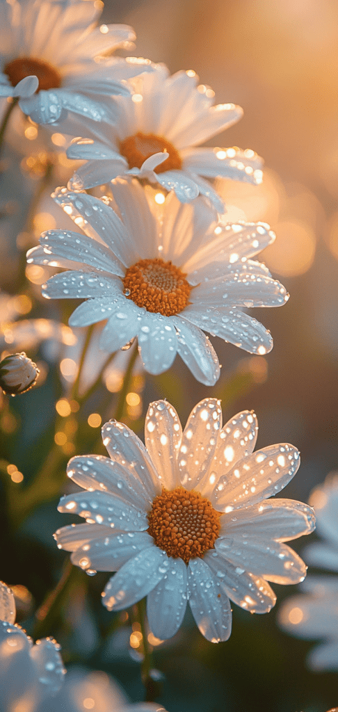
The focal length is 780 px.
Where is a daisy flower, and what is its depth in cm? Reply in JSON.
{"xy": [161, 277], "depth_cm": 15.7}
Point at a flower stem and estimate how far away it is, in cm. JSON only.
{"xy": [126, 384], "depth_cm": 15.2}
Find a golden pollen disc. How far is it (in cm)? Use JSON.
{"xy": [183, 523], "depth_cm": 14.0}
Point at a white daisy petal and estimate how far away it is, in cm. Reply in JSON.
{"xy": [270, 521], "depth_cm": 13.5}
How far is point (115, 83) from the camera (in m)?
0.151
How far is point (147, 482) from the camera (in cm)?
14.2
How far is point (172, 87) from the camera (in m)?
0.169
